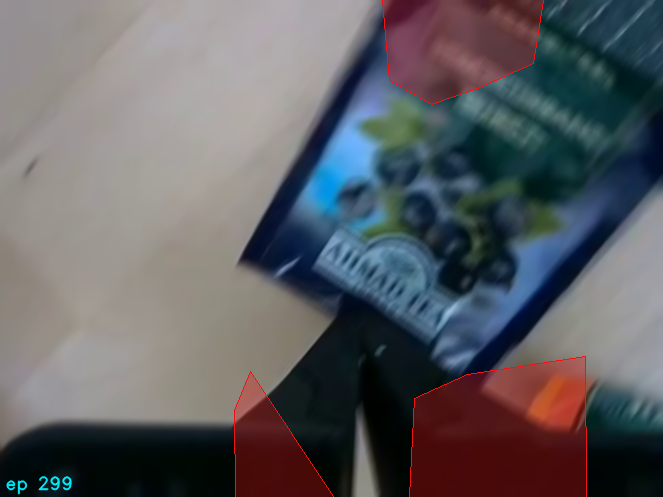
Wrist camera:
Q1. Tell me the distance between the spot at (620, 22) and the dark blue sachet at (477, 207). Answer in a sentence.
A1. The dark blue sachet at (477, 207) lies at a distance from the spot at (620, 22) of about 57 mm.

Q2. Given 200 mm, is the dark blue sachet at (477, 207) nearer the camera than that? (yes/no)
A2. Yes

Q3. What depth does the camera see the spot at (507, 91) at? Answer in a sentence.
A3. Judging by eye, the spot at (507, 91) is 108 mm from the camera.

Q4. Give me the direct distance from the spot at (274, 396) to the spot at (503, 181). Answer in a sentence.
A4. distance from the spot at (274, 396) to the spot at (503, 181) is roughly 77 mm

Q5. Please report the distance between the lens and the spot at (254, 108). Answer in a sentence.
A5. The spot at (254, 108) has a depth from the camera of 118 mm.

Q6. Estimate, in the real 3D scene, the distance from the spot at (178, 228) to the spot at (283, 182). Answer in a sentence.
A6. The Euclidean distance from the spot at (178, 228) to the spot at (283, 182) measures 31 mm.

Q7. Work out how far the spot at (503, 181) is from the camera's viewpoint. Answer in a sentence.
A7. In camera coordinates, the spot at (503, 181) has a depth of 109 mm.

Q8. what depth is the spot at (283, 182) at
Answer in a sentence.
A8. The picture puts the spot at (283, 182) at a depth of 118 mm.

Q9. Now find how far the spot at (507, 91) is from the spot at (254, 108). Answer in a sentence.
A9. The segment joining the spot at (254, 108) and the spot at (507, 91) has a length of 63 mm.

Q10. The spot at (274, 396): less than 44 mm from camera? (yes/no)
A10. No

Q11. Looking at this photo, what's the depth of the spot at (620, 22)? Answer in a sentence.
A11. The camera is separated from the spot at (620, 22) by 113 mm.

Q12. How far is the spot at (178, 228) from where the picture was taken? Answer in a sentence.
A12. From the viewpoint of this photo, the spot at (178, 228) is 119 mm away.

